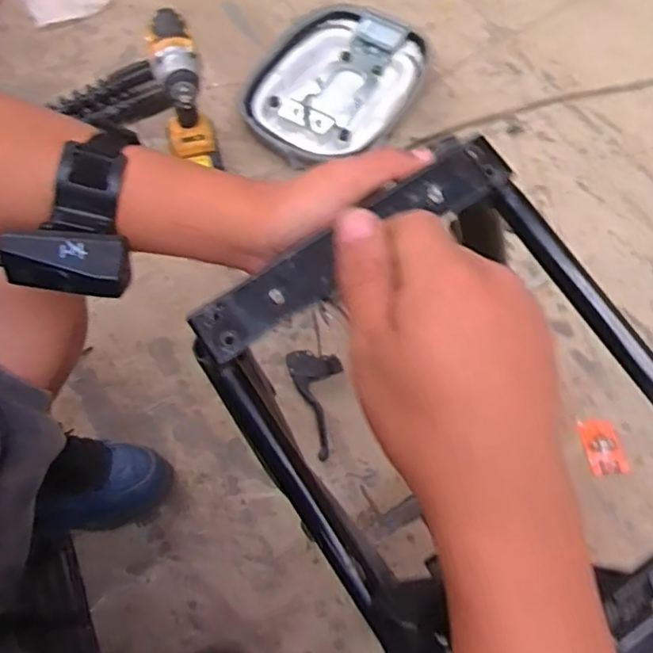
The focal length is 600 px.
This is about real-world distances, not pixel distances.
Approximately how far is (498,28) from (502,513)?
126.6 cm

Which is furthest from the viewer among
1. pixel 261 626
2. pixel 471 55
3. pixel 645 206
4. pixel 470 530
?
pixel 471 55

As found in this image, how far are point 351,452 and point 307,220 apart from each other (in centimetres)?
52.3

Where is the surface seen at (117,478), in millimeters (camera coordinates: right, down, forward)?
(-252, 183, 724)

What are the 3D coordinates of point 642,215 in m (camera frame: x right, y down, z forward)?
(0.533, -0.186, 1.011)

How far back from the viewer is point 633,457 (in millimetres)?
827

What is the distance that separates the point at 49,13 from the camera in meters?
1.144

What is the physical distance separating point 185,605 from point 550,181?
87.8cm

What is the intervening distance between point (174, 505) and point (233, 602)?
0.469ft

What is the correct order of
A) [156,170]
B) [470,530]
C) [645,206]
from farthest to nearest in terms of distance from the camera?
1. [645,206]
2. [156,170]
3. [470,530]

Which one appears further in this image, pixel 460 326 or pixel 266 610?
pixel 266 610

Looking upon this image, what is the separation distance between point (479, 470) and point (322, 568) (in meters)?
0.602

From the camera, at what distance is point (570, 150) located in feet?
3.535

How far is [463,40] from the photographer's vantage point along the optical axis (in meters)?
1.211

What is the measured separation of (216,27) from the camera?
1.182 metres

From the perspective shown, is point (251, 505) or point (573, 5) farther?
point (573, 5)

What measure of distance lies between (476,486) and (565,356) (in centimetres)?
75.2

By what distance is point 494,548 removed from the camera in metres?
0.205

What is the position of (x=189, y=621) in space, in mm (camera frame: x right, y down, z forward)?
(-163, 352, 716)

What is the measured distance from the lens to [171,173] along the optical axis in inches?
14.34

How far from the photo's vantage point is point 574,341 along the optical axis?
2.981 ft

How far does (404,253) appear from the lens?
238 millimetres

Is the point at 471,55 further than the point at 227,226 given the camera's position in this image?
Yes
